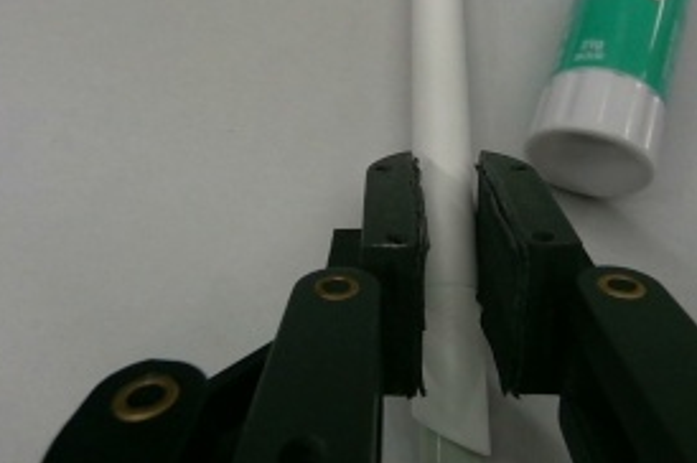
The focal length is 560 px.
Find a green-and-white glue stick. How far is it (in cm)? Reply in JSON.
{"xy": [599, 118], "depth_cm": 10.2}
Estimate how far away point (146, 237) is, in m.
0.120
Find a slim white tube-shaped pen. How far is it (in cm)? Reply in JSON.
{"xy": [448, 410], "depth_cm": 7.8}
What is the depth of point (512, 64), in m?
0.138
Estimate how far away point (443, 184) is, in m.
0.094
